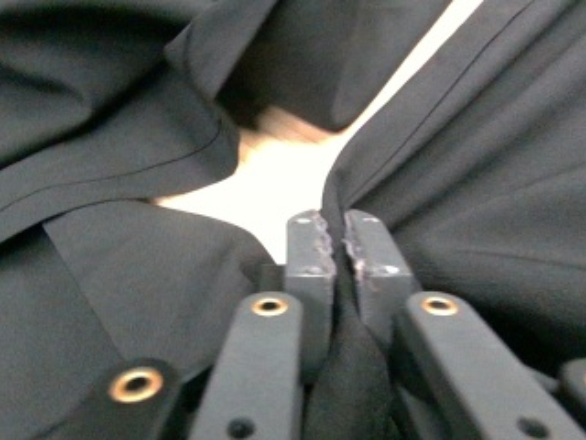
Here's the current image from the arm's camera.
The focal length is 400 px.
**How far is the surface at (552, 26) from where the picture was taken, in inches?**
About 5.8 in

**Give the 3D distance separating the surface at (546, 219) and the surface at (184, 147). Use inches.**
About 5.6 in

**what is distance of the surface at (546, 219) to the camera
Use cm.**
About 10.0 cm

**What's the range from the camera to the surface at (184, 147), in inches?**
About 7.1 in

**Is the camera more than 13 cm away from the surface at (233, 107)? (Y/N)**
Y

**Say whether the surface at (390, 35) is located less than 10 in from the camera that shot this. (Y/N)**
Y

